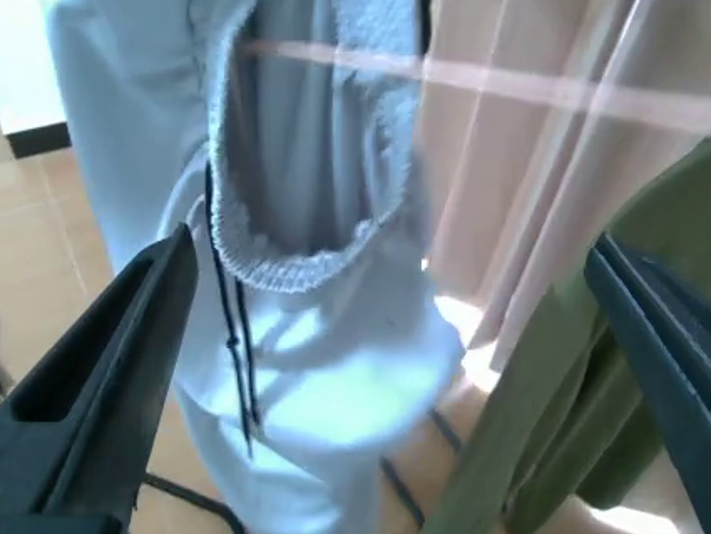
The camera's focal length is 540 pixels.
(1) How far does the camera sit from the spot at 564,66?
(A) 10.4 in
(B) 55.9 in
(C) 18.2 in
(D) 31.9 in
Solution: (D)
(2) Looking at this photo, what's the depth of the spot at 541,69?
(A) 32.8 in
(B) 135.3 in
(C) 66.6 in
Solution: (A)
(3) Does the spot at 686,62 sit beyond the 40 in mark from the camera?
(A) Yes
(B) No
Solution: (B)
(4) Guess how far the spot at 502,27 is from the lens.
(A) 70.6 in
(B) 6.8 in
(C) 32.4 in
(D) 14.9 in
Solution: (C)
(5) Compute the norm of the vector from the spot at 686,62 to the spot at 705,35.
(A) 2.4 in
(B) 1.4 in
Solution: (B)
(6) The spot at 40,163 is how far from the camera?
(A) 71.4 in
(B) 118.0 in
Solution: (A)
